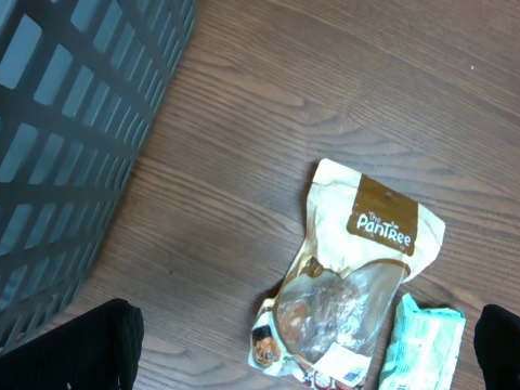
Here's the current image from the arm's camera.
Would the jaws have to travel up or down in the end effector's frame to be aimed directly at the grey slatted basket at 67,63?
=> Up.
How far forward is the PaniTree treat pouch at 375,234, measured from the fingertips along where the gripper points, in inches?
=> 8.3 in.
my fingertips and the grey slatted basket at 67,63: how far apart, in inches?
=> 6.4 in.
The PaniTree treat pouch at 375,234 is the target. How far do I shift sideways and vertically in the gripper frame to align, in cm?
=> Right: 6.5 cm and down: 10.6 cm.
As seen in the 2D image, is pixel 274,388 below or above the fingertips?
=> Below.
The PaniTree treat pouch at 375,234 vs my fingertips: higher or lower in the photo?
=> Higher.
